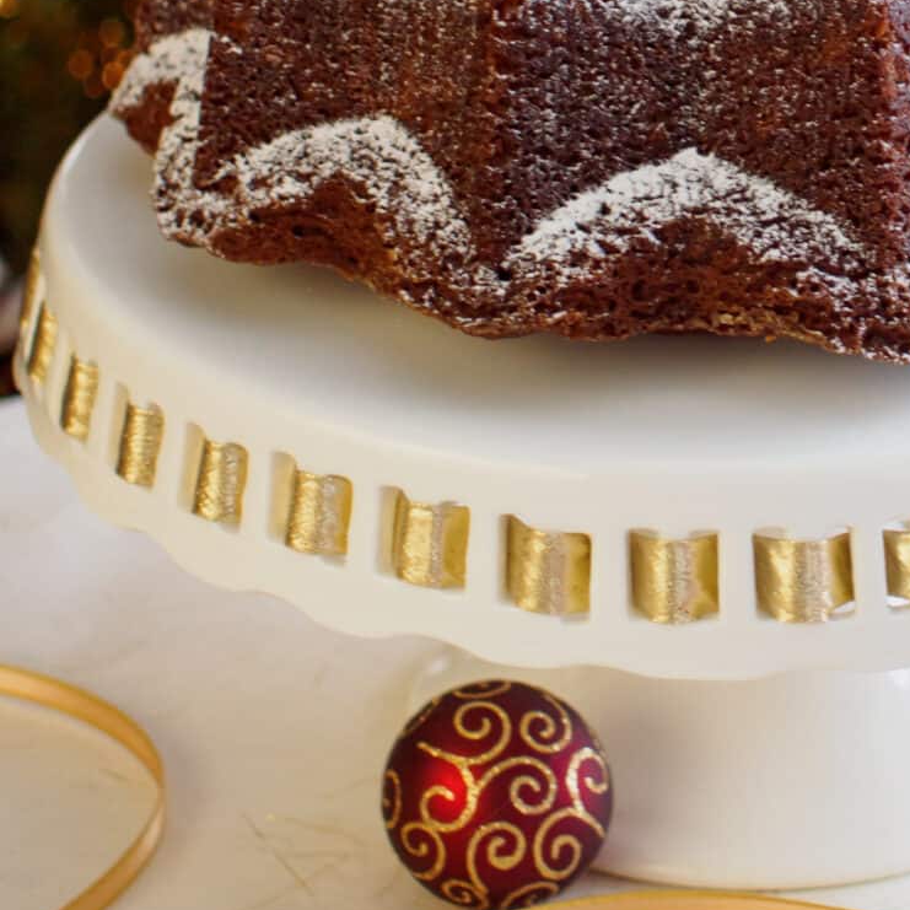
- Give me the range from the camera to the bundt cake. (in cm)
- about 60.1 cm
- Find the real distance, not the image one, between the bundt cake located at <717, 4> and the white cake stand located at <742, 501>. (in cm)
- about 9.9 cm
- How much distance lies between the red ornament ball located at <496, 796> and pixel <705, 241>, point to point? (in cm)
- about 12.1 cm
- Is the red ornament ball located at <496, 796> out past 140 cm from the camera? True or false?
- false
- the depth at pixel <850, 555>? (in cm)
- about 56.6 cm
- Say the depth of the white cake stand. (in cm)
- about 56.2 cm
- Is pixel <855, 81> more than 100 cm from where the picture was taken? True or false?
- false
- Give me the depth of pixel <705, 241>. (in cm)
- about 59.0 cm
